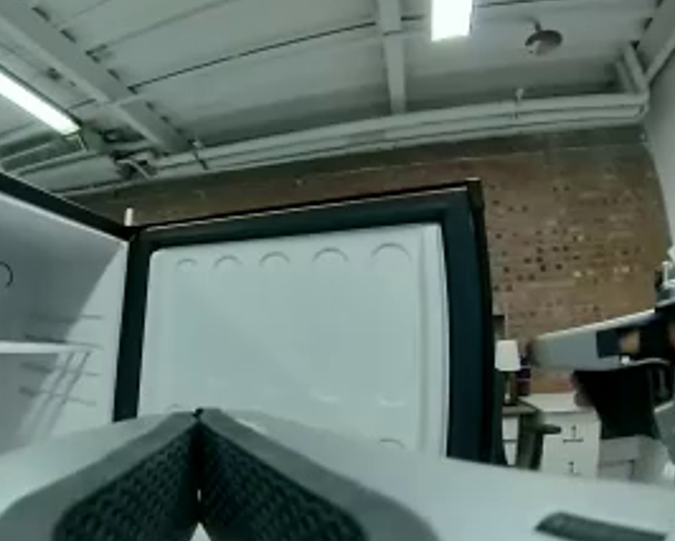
pixel (x=153, y=13)-pixel (x=473, y=110) closer to camera: Pixel (x=153, y=13)
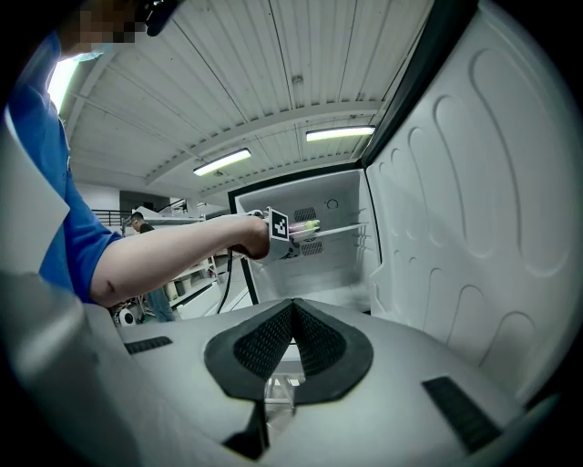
the plate at (x=307, y=225)-pixel (x=385, y=207) closer to camera: Pixel (x=385, y=207)
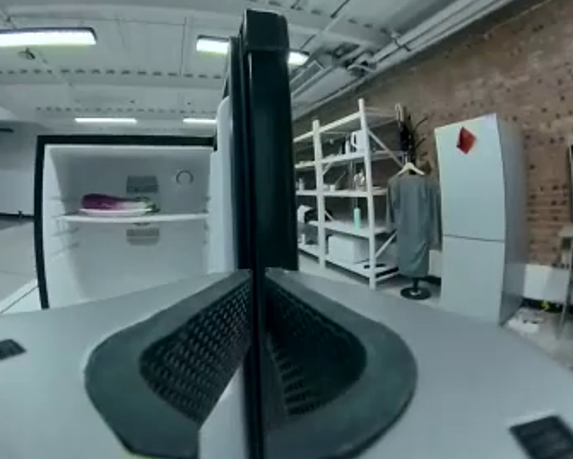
the eggplant at (x=118, y=204)-pixel (x=156, y=14) closer to camera: The eggplant at (x=118, y=204)
